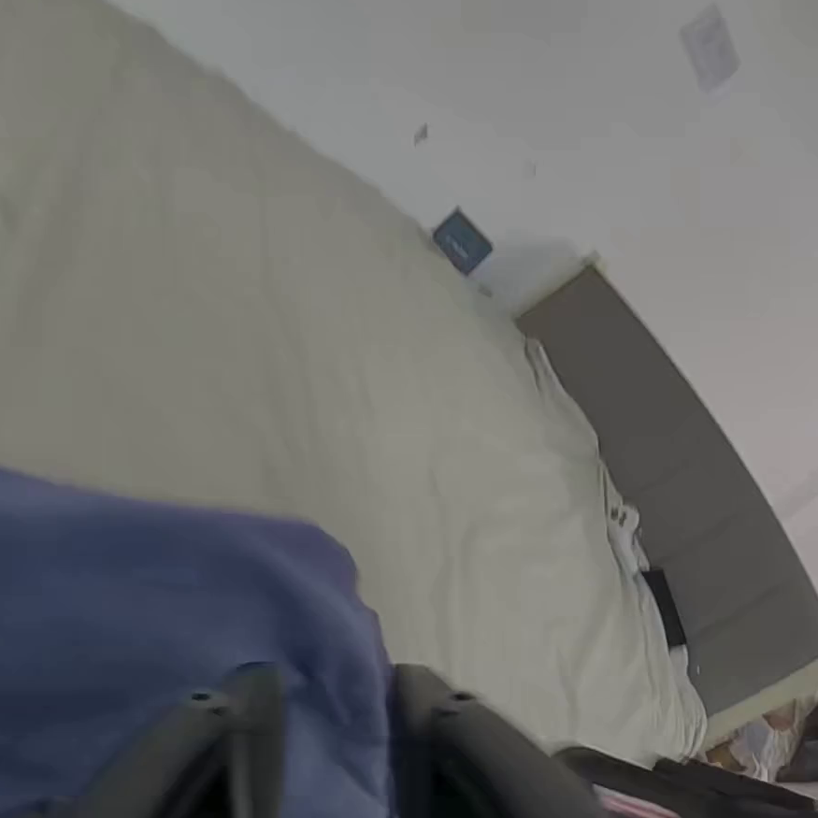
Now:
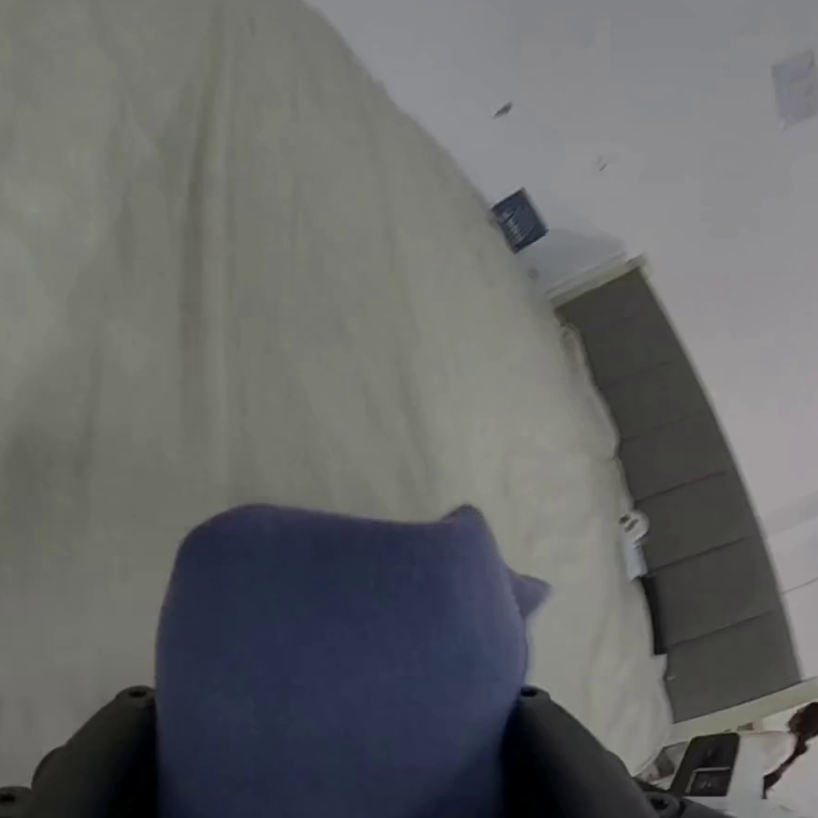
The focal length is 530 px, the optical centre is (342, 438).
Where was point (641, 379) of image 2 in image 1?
[612, 373]
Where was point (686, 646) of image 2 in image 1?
[706, 634]
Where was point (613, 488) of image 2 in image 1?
[599, 486]
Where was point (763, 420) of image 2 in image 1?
[757, 393]
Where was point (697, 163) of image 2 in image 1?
[627, 148]
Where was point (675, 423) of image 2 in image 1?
[654, 409]
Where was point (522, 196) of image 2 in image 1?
[459, 217]
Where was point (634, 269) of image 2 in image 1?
[588, 267]
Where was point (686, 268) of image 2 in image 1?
[643, 257]
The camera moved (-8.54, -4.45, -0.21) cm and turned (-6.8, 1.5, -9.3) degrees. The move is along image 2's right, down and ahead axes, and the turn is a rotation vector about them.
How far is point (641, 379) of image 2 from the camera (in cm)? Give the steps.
In image 1: (612, 373)
Lens distortion: too large to triangulate
Depth by eye ≈ 117.2 cm
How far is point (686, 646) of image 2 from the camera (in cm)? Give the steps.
In image 1: (706, 634)
Lens distortion: too large to triangulate
Depth by eye ≈ 86.9 cm
